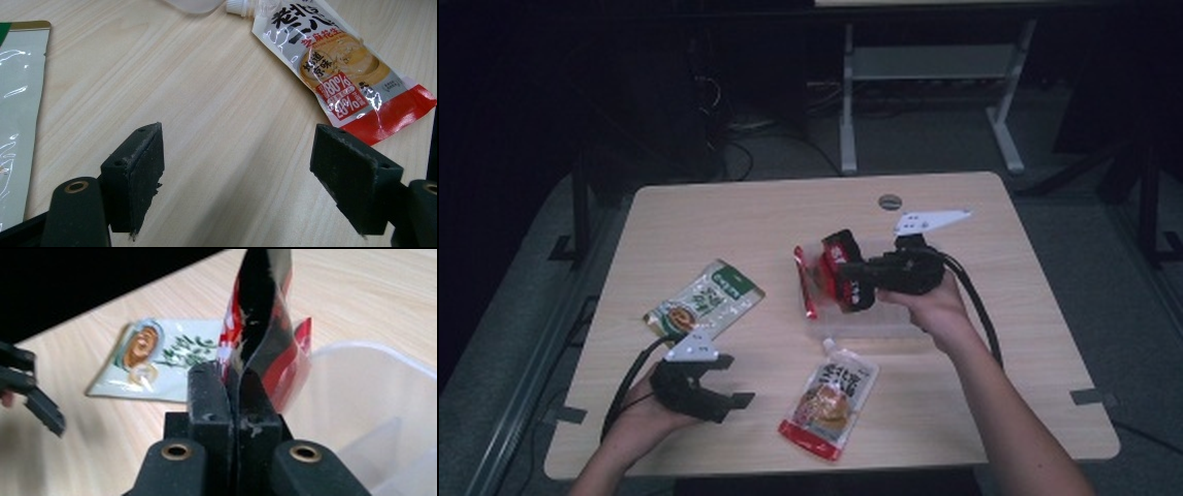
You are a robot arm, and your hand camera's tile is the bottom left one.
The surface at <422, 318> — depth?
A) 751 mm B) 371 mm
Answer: B
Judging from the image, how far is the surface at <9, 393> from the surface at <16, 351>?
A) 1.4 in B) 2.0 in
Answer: A
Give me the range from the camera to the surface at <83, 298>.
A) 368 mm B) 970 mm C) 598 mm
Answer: B
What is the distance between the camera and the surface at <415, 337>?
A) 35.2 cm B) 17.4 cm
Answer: A
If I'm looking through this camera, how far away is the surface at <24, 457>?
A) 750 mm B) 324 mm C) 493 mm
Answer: B
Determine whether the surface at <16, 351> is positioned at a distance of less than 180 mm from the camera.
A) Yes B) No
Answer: B
